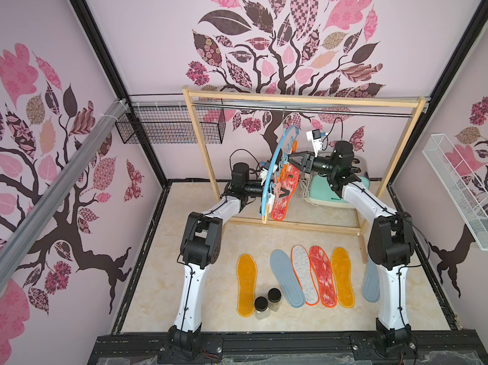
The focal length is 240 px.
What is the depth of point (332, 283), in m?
0.888
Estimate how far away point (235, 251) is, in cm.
99.3
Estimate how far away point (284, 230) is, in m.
1.046
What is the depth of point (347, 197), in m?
0.732
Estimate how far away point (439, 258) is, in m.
0.943
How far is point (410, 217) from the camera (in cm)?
58.6
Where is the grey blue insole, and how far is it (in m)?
(280, 260), 0.954 m
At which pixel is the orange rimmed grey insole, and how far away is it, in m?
(300, 256), 0.956 m
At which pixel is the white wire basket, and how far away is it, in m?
(473, 209), 0.782 m
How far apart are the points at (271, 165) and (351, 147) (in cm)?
29.4
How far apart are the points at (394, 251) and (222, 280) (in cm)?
60.8
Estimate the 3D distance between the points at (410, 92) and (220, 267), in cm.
101.9
